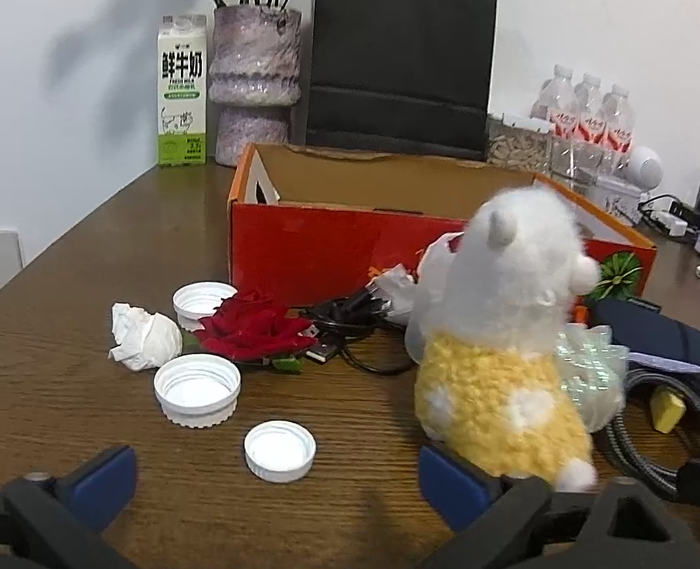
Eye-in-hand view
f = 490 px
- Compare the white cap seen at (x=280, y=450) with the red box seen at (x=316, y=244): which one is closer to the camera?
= white cap
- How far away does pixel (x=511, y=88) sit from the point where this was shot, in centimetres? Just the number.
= 75.6
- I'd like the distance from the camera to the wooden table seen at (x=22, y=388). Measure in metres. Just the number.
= 0.217
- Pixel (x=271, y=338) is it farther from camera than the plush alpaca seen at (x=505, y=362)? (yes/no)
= Yes.
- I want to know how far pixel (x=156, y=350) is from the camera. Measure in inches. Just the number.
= 9.6
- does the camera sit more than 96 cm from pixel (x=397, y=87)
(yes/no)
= No.
